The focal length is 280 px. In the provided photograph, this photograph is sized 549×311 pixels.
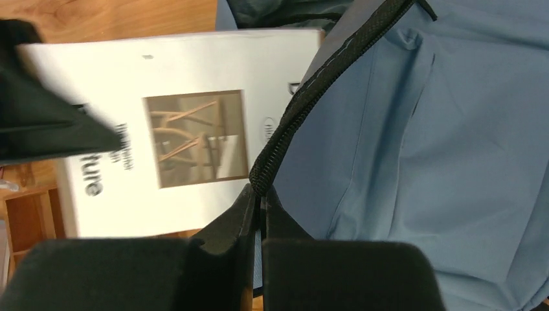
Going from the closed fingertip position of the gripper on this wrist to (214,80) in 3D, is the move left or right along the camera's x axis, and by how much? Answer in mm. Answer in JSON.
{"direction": "left", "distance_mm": 38}

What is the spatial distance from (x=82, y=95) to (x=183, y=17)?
25.6 cm

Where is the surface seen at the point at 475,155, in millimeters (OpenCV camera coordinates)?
(218, 1, 295)

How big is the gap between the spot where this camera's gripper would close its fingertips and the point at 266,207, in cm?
4.3

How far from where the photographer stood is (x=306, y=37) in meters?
0.211

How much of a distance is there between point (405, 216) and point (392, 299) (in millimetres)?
316

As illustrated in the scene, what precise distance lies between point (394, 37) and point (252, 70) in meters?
0.216

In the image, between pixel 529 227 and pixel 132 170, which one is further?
pixel 529 227

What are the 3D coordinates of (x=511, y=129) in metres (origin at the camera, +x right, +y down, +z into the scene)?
(0.255, -0.025, 0.293)

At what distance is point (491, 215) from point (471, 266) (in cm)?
5.8

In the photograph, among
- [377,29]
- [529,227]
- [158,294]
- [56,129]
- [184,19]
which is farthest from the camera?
[184,19]

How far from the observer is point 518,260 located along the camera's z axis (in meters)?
0.287

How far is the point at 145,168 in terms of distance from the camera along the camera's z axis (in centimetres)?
22.1

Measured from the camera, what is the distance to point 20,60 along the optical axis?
0.633 ft

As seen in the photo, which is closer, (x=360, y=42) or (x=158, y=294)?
(x=158, y=294)

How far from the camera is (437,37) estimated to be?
1.042 ft

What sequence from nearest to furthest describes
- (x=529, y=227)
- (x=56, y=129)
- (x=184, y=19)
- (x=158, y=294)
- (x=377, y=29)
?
(x=158, y=294)
(x=377, y=29)
(x=56, y=129)
(x=529, y=227)
(x=184, y=19)

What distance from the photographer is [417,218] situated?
303 mm

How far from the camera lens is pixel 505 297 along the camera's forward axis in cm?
28.4

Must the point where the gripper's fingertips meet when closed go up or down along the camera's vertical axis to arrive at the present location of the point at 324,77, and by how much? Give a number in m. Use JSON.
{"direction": "up", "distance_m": 0.051}

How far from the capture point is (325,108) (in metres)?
0.352

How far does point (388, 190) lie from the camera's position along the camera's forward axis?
12.69 inches

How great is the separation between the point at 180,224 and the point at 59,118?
0.396ft

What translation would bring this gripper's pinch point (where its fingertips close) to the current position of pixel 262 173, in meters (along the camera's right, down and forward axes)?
(0.002, -0.011, -0.027)

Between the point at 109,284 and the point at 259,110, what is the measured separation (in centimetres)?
19.5

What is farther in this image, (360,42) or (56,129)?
(56,129)

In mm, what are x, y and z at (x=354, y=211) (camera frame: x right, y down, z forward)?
(103, 71, 345)
